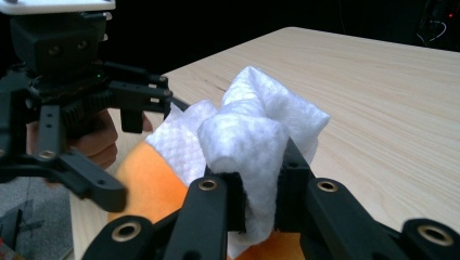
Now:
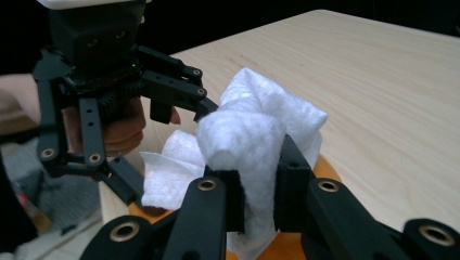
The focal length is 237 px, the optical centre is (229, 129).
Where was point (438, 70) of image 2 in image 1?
[401, 77]
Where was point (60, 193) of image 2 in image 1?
[40, 232]
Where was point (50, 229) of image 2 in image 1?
out of view
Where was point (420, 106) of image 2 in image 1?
[387, 112]
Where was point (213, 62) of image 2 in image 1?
[188, 84]
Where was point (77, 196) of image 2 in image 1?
[60, 233]
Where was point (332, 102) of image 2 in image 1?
hidden
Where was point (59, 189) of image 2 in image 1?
[39, 227]
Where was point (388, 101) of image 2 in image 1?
[358, 109]
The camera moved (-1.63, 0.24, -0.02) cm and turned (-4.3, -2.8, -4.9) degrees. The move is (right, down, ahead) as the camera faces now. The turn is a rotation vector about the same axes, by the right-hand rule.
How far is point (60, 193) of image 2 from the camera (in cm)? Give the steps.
In image 1: (40, 232)
Lens distortion: small
Without the rotation = (40, 232) rotated by (4.3, 2.8, 4.9) degrees = (56, 193)
Shift in x = 56 - 60 = -4 px, too small to triangulate
Depth by eye: about 115.7 cm
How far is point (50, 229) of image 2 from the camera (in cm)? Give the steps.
In image 1: out of view, so can't triangulate
Depth by eye: about 101.2 cm
